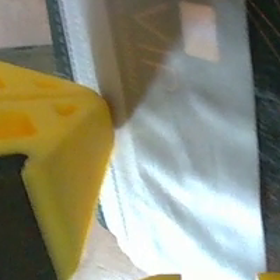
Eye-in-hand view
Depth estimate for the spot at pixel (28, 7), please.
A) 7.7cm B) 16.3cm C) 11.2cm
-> B) 16.3cm
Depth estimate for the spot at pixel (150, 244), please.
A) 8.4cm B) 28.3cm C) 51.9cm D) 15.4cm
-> D) 15.4cm
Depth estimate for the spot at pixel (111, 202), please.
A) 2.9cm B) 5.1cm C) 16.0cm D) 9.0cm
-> C) 16.0cm
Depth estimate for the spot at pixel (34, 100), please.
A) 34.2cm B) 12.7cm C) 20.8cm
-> B) 12.7cm
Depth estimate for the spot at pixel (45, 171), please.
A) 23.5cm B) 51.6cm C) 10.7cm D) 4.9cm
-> C) 10.7cm
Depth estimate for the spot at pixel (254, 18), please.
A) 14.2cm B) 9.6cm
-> B) 9.6cm
